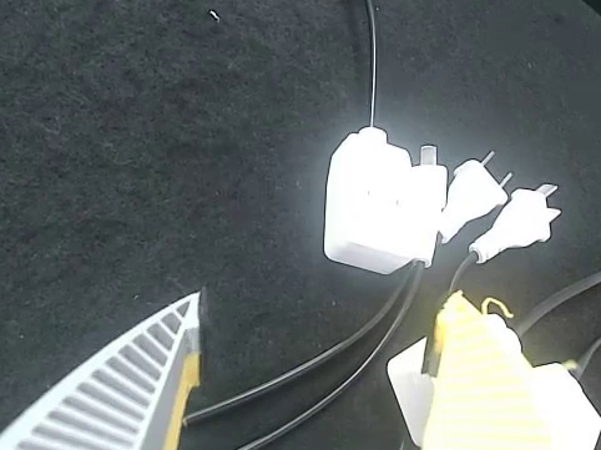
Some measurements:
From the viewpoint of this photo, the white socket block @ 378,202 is 8.2 in away.
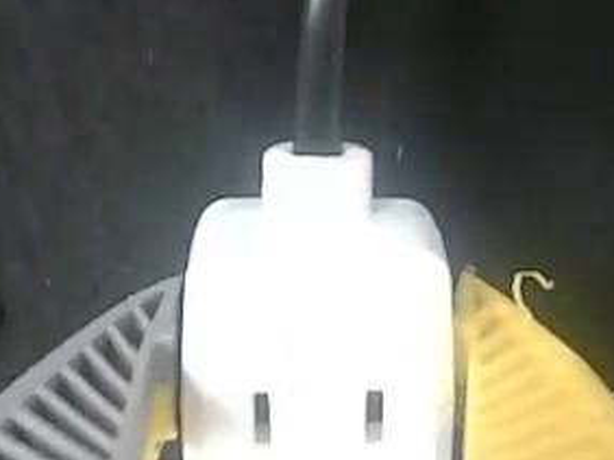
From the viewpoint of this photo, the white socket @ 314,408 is 4.6 in away.
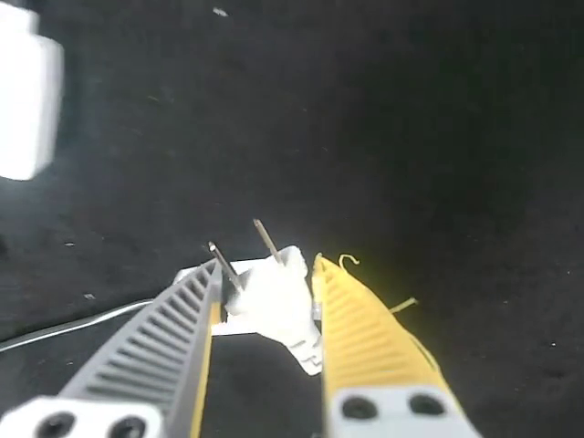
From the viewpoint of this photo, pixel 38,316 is 8.2 in away.
